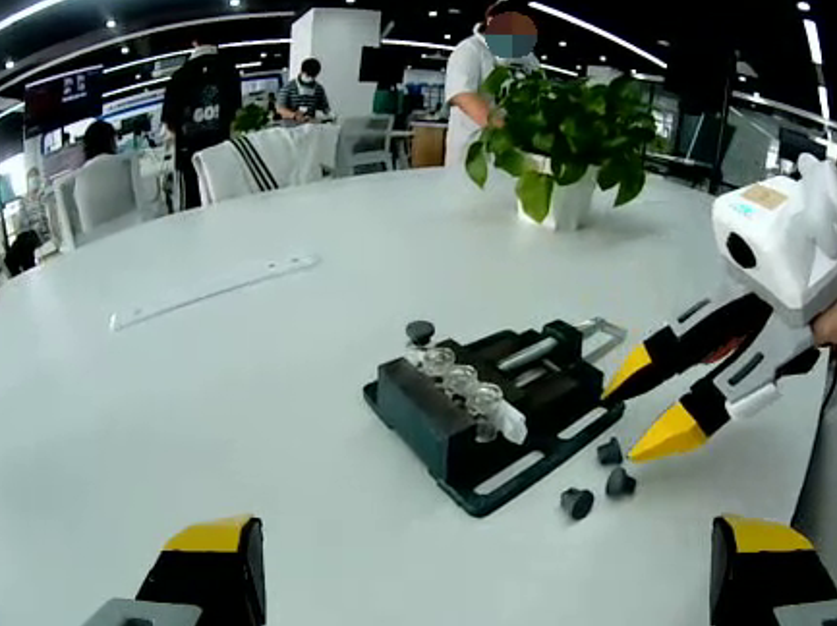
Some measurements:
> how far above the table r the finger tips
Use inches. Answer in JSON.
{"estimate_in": 3.3}
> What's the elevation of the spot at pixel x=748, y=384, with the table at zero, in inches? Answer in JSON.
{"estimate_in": 3.3}
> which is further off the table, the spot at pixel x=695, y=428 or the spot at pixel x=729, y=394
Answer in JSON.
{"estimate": "spot at pixel x=729, y=394"}
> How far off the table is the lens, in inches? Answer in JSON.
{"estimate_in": 7.7}
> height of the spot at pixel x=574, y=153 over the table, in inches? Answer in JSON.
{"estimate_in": 5.8}
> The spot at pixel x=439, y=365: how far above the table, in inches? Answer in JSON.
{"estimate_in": 2.0}
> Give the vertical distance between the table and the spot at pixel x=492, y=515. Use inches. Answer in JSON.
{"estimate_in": 0.0}
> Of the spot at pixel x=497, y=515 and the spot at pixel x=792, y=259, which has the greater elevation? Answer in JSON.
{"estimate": "spot at pixel x=792, y=259"}
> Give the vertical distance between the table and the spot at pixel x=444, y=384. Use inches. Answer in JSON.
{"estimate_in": 1.8}
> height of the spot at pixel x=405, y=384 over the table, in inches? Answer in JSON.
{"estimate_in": 1.7}
